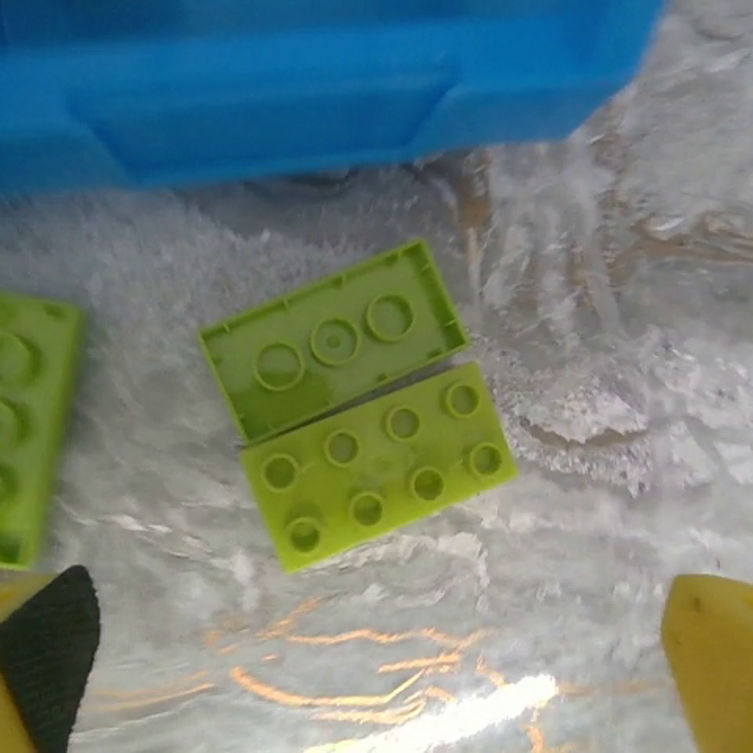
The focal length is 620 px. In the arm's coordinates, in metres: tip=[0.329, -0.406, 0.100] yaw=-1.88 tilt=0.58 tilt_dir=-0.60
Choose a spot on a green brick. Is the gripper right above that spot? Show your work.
Green brick: at (377, 466)
Going straight down, the gripper lands at: (331, 548)
Error right in the image ≈ 0.011 m
Error up in the image ≈ 0.019 m
Image right, in the arm's axes = (cos(yaw), sin(yaw)) = (cos(-1.88), sin(-1.88)) = (-0.304, -0.953)
Image up, in the arm's axes = (-sin(yaw), cos(yaw)) = (0.953, -0.304)
Move = error right × image right + error up × image up = 0.011 × (-0.304, -0.953) + 0.019 × (0.953, -0.304) = (0.015, -0.016) m
Goal = tip + move = (0.329, -0.406) + (0.015, -0.016) = (0.344, -0.422) m
Distance to move = √(0.015² + (-0.016)²) = 0.022 m
Lined up (within 0.02 m)? 0.022 ≥ 0.02, so no
